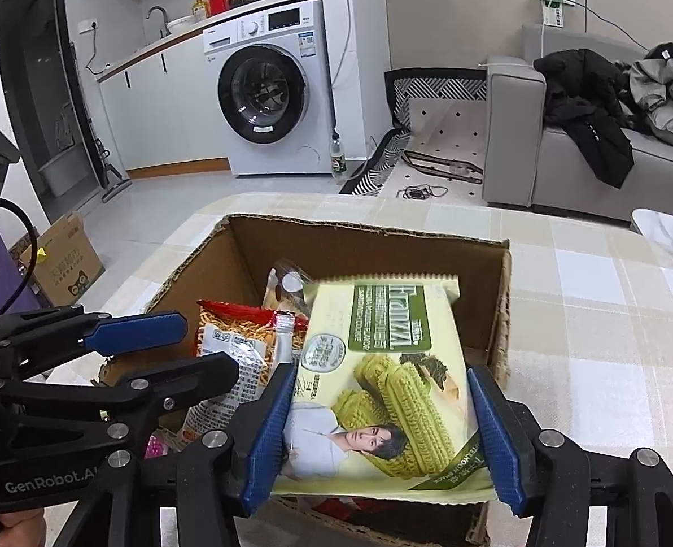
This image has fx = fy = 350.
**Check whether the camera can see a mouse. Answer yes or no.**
No

